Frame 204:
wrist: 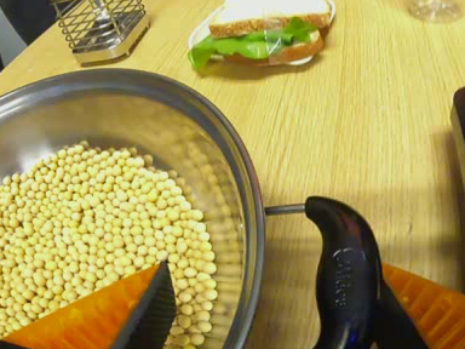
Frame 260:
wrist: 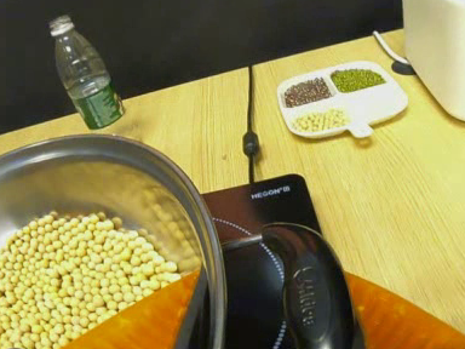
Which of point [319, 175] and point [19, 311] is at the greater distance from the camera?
Point [319, 175].
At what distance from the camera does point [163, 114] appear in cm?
Approximately 60.9 centimetres.
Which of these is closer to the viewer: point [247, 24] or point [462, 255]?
Point [462, 255].
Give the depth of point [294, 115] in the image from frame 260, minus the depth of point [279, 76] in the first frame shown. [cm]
14.3 centimetres.
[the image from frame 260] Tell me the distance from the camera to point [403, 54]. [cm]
Approximately 50.3 centimetres.
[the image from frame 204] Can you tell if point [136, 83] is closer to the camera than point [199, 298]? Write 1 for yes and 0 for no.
0
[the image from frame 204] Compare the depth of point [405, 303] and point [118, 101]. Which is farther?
Point [118, 101].
